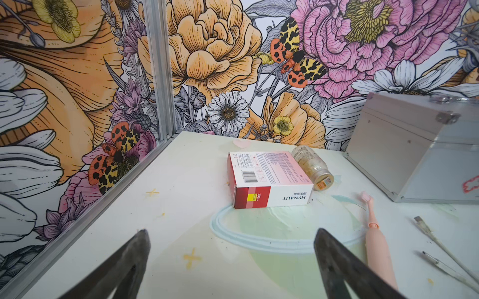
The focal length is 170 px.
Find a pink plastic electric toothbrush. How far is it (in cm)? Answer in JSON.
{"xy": [380, 263], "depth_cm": 20.0}
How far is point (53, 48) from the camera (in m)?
0.224
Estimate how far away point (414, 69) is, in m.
0.400
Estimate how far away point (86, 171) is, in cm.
29.0
